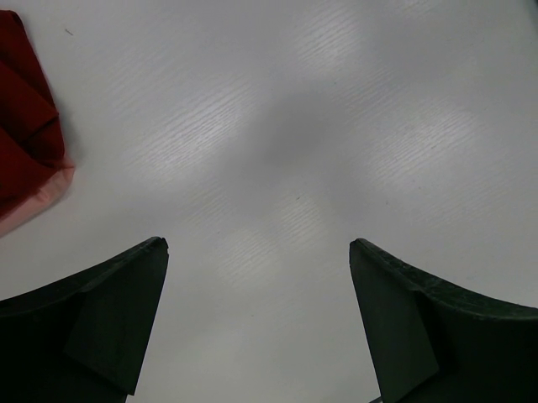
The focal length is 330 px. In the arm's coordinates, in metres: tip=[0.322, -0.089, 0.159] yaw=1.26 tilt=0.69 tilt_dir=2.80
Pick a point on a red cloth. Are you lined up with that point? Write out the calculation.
Red cloth: at (32, 150)
Going straight down, the gripper lands at: (260, 192)
Gap right in the picture: about -0.173 m
Gap up in the picture: about 0.040 m
Picture right, in the arm's axes = (cos(yaw), sin(yaw)) = (cos(1.26), sin(1.26)) = (0.306, 0.952)
Picture up, in the arm's axes = (-sin(yaw), cos(yaw)) = (-0.952, 0.306)
Move = gap right * picture right + gap up * picture up = -0.173 * (0.306, 0.952) + 0.040 * (-0.952, 0.306) = (-0.091, -0.152) m
Goal = tip + move = (0.322, -0.089) + (-0.091, -0.152) = (0.231, -0.241) m
Distance to move = sqrt((-0.091)^2 + (-0.152)^2) = 0.177 m
Lined up (within 0.02 m)? 0.177 >= 0.02, so no
